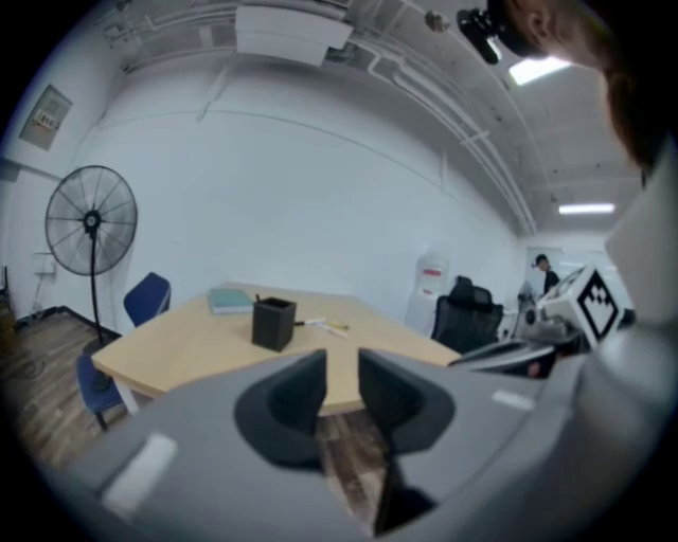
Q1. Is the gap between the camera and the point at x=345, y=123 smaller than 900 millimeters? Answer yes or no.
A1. no

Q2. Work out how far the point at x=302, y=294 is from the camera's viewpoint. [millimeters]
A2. 1050 millimeters

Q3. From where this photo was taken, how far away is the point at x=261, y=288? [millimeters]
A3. 1004 millimeters

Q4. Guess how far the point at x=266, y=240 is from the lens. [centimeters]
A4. 107.5 centimeters

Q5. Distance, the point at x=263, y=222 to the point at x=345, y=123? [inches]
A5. 47.4 inches

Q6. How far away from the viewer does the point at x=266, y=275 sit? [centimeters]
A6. 109.9 centimeters

